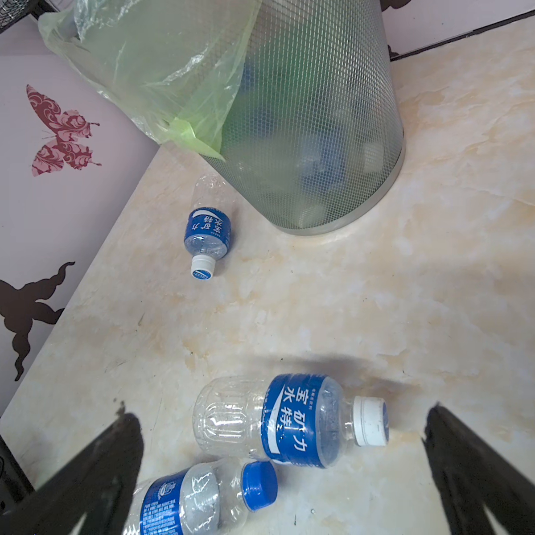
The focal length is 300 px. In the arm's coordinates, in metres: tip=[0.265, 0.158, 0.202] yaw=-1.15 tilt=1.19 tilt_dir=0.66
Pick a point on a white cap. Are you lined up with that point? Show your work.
White cap: pixel (371, 407)
Where the gripper would land if lowered straight down: (406, 468)
Gap right in the picture: about -0.008 m
Gap up in the picture: about 0.033 m
Picture right, in the arm's axes = (cos(yaw), sin(yaw)) = (cos(-1.15), sin(-1.15)) = (0.408, -0.913)
Picture up, in the arm's axes = (-sin(yaw), cos(yaw)) = (0.913, 0.408)
Move = gap right * picture right + gap up * picture up = -0.008 * (0.408, -0.913) + 0.033 * (0.913, 0.408) = (0.027, 0.021) m
New position = tip + move = (0.265, 0.158) + (0.027, 0.021) = (0.292, 0.179) m
Length of the move = sqrt(0.027^2 + 0.021^2) = 0.034 m
Lined up (within 0.02 m)? 0.034 >= 0.02, so no
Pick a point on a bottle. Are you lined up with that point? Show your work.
Bottle: pixel (290, 420)
Where the gripper would land if lowered straight down: (406, 468)
Gap right in the picture: about -0.063 m
Gap up in the picture: about 0.027 m
Picture right, in the arm's axes = (cos(yaw), sin(yaw)) = (cos(-1.15), sin(-1.15)) = (0.408, -0.913)
Picture up, in the arm's axes = (-sin(yaw), cos(yaw)) = (0.913, 0.408)
Move = gap right * picture right + gap up * picture up = -0.063 * (0.408, -0.913) + 0.027 * (0.913, 0.408) = (-0.001, 0.069) m
New position = tip + move = (0.265, 0.158) + (-0.001, 0.069) = (0.264, 0.227) m
Length of the move = sqrt((-0.001)^2 + 0.069^2) = 0.069 m
Lined up (within 0.02 m)? 0.069 >= 0.02, so no
